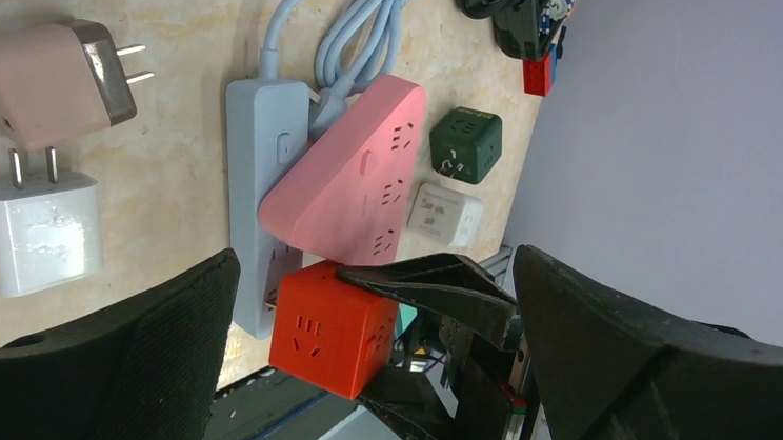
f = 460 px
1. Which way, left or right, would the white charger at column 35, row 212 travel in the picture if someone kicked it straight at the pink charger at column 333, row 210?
right
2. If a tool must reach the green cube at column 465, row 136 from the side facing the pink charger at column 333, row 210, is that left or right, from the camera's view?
left
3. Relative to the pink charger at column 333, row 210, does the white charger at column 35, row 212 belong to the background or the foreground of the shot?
the foreground
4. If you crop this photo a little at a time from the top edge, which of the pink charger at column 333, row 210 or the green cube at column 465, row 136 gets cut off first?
the green cube
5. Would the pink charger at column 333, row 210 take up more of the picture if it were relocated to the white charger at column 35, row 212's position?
yes
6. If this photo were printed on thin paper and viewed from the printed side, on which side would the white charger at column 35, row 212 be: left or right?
left
